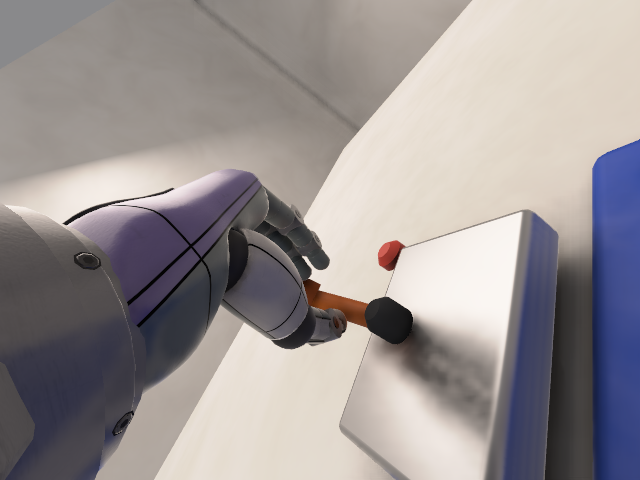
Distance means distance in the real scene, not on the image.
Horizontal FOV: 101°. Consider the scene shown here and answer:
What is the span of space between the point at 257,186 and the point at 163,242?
6.8 cm

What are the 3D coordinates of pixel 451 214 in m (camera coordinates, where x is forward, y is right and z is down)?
(0.259, 0.129, -0.025)

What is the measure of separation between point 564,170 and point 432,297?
0.424 feet

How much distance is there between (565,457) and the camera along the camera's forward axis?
105mm

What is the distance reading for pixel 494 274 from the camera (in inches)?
5.06

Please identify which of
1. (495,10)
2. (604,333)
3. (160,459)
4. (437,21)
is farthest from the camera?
(437,21)

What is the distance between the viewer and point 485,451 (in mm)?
92

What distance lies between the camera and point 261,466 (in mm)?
300

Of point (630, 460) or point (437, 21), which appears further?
point (437, 21)

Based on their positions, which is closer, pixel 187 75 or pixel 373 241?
pixel 373 241

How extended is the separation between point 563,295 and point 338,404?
19.7 centimetres

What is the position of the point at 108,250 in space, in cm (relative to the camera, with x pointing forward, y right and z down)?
(5.5, -4.4, 0.2)

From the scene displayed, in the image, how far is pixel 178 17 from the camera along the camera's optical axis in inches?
82.41

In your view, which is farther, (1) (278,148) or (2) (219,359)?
(1) (278,148)

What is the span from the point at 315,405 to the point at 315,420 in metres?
0.016

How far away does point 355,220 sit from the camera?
1.687 feet

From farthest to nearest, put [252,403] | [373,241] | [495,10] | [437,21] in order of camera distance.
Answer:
[437,21], [495,10], [252,403], [373,241]

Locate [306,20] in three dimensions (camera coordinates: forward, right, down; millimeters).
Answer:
(1946, -100, -1620)

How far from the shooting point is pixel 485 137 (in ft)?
0.931

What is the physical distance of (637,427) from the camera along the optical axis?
0.083 meters

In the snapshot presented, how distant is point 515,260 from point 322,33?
241.7 centimetres

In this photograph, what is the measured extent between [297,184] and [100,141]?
1.308 m

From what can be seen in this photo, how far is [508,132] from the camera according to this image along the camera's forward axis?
25.4 centimetres
